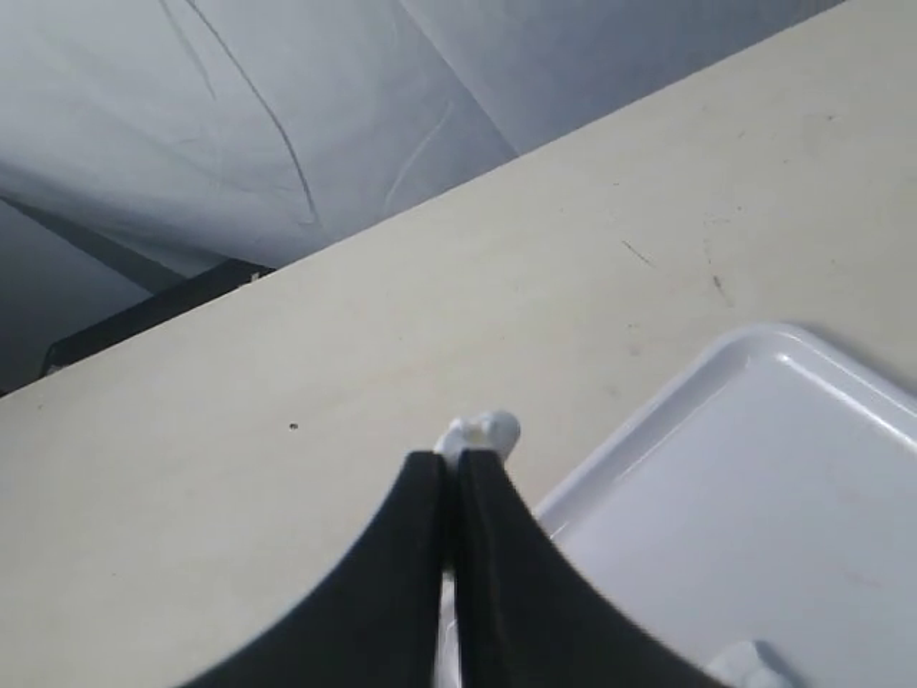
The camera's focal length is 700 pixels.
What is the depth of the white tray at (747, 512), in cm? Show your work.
Actual span ≈ 14.3 cm
Opposite edges: (726, 338), (726, 645)
Span in pixels = 645 − 338 = 307 px
Distance = focal length × actual span / span in pixels = 700 × 14.3 / 307 = 32.6 cm
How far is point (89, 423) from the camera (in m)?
0.71
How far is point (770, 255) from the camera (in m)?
0.39
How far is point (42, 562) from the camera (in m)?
0.62
